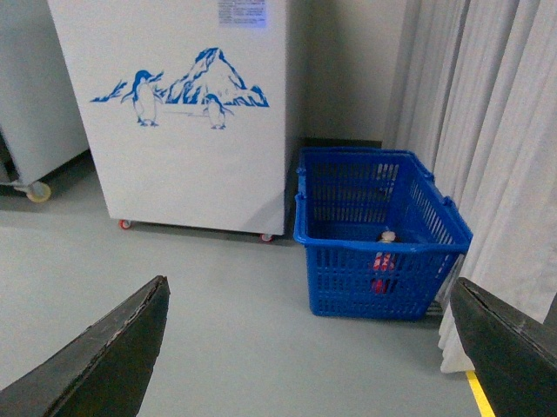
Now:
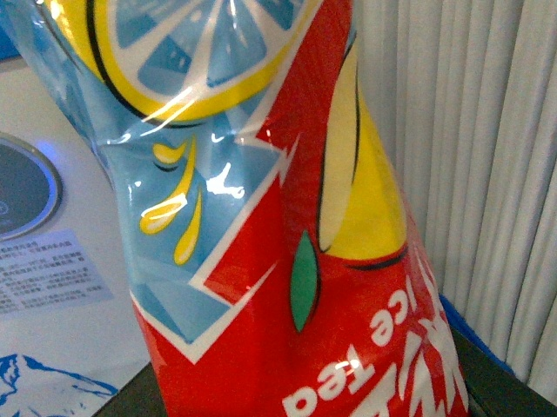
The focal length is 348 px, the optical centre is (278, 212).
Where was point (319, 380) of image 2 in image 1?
out of view
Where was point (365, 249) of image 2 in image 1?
out of view
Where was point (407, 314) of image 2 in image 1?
moved
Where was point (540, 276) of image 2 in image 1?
out of view
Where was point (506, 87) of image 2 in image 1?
out of view
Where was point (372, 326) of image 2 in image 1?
out of view
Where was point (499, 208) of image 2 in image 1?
out of view
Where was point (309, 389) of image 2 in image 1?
out of view
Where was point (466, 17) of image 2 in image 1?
out of view
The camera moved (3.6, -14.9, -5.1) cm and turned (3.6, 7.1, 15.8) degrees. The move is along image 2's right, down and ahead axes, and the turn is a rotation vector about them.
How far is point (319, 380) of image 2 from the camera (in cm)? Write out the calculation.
In image 1: out of view, so can't triangulate
Depth by eye ~ 6.3 cm
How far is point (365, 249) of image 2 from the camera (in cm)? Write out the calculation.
In image 1: out of view, so can't triangulate
Depth by eye ~ 6.5 cm
